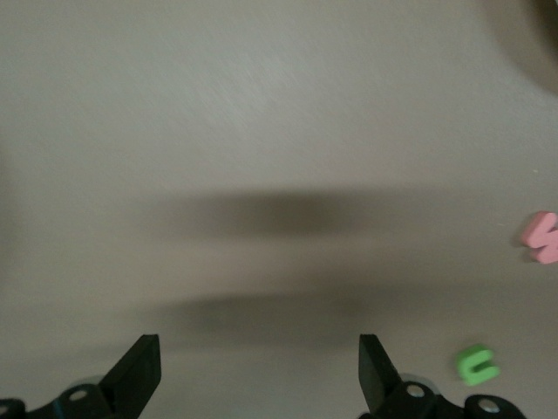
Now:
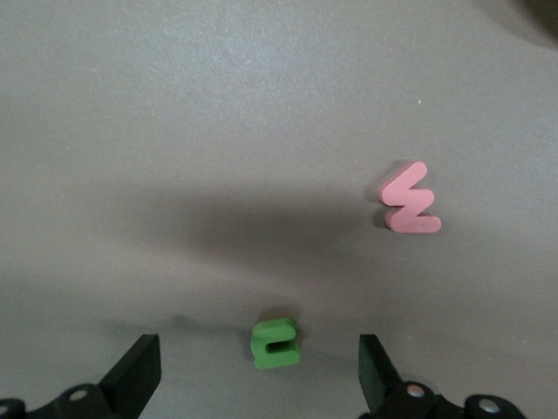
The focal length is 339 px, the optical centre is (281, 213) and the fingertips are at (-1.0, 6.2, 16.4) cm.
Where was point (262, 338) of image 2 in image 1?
[465, 363]
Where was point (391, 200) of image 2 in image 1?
[536, 244]
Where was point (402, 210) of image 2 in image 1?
[547, 248]
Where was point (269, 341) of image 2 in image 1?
[471, 365]
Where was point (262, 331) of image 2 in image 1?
[464, 358]
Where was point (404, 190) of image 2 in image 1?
[544, 234]
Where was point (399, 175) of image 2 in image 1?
[536, 225]
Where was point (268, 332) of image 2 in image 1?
[469, 359]
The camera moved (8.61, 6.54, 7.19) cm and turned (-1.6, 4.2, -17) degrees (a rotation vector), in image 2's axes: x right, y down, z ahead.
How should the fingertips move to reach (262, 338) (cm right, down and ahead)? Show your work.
Match in image 1: (465, 363)
Lens distortion: small
Corrected for the turn = (465, 363) rotated by (1.6, -4.2, 17) degrees = (385, 389)
Shift in x = 385 - 262 = 123 px
Pixels from centre = 385 - 281 = 104 px
Depth = (focal length · move right - pixels from centre · move ahead) / shift = (339 · 8.61 - 104 · 7.19) / 123 = (2918.79 - 747.76) / 123 = 2171.03 / 123 = 17.7 cm
Right of the camera = (x - centre x) · depth / focal length = (262 - 281) · 17.7 / 339 = -1.0 cm
Down from the camera = (y - centre y) · depth / focal length = (338 - 213) · 17.7 / 339 = 6.5 cm
From the fingertips = (right, down, depth) - fingertips = (-1.0, 6.5, 17.7) - (-1.0, 6.2, 16.4) = (0.0, 0.3, 1.3) cm
Between the fingers? maybe
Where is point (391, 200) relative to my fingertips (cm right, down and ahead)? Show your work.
Match in image 1: (536, 244)
Lens distortion: small
Corrected for the turn = (536, 244) rotated by (1.6, -4.2, 17) degrees = (481, 299)
Shift in y = 299 - 200 = 99 px
Pixels from centre = 299 - 213 = 86 px
Depth = (focal length · move down - pixels from centre · move ahead) / shift = (339 · 6.54 - 86 · 7.19) / 99 = (2217.06 - 618.34) / 99 = 1598.72 / 99 = 16.1 cm
Right of the camera = (x - centre x) · depth / focal length = (391 - 281) · 16.1 / 339 = 5.2 cm
Down from the camera = (y - centre y) · depth / focal length = (200 - 213) · 16.1 / 339 = -0.6 cm
From the fingertips = (right, down, depth) - fingertips = (5.2, -0.6, 16.1) - (-1.0, 6.2, 16.4) = (6.2, -6.8, -0.3) cm
Between the fingers? no
